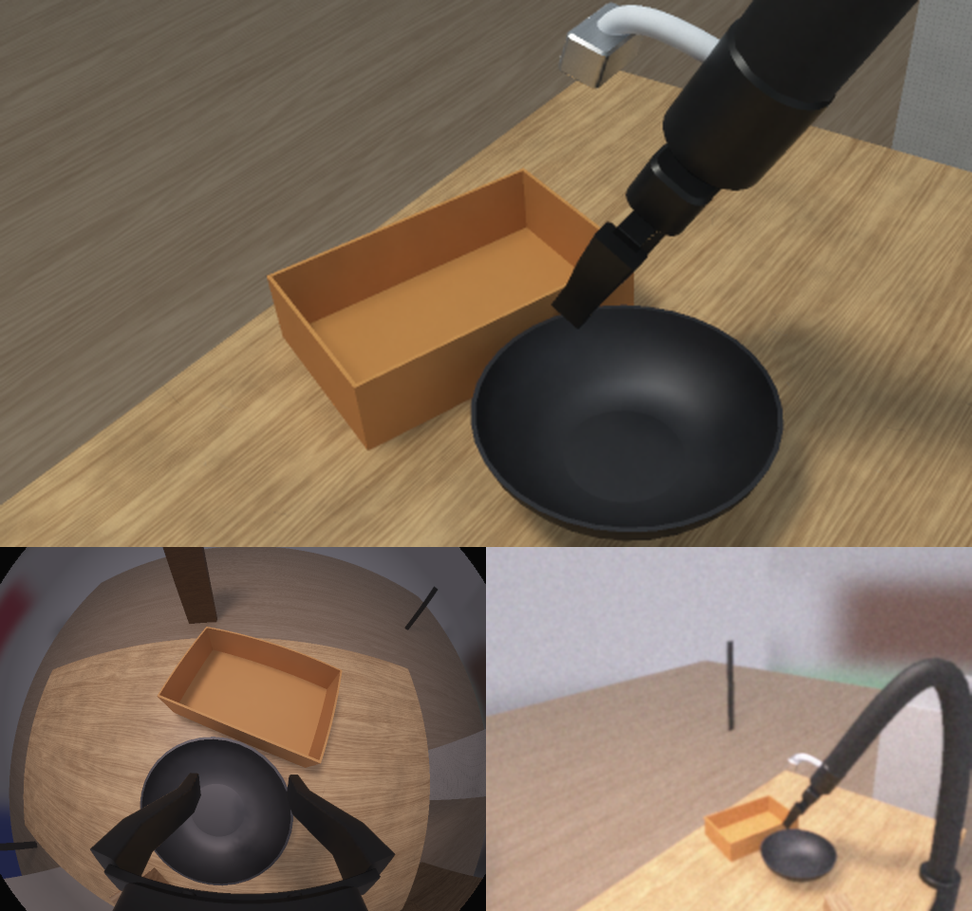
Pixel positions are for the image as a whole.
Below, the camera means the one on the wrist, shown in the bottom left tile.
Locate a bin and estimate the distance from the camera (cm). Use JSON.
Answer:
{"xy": [256, 694], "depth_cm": 26.7}

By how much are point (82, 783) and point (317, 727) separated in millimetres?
446

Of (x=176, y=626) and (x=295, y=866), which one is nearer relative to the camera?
(x=295, y=866)

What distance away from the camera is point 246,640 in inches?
9.56

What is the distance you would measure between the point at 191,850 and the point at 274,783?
5.78 inches

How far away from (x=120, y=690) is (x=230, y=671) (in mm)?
227

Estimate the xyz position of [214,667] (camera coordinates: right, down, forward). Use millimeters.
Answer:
(-48, -104, 285)

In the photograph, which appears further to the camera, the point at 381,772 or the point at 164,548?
the point at 164,548

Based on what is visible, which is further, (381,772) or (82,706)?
(82,706)

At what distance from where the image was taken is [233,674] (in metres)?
0.279

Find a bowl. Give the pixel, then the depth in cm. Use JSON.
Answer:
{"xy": [226, 810], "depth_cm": 21.8}

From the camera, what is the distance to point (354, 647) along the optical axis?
1305 mm

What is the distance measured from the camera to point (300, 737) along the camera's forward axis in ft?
0.801

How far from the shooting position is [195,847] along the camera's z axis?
0.195 metres

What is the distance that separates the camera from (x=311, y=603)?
150.8 centimetres

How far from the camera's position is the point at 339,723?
251mm

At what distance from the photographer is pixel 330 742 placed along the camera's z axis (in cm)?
24.3

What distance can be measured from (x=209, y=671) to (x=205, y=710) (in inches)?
2.84

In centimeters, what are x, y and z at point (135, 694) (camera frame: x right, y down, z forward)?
(-20.2, -6.5, 28.3)
